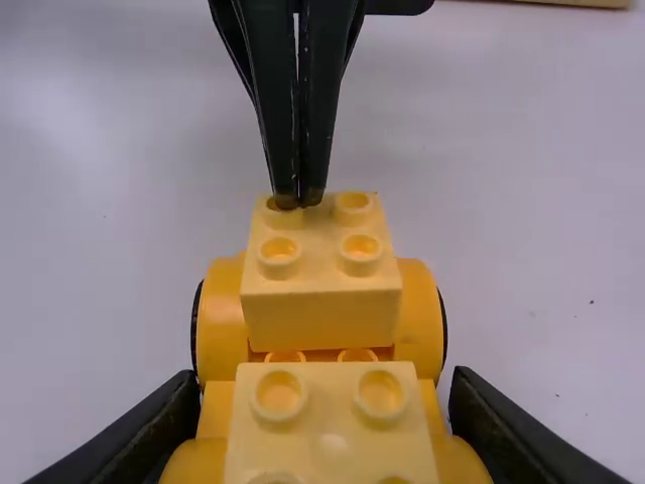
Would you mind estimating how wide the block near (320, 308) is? 0.032 meters
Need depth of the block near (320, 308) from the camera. 0.079 meters
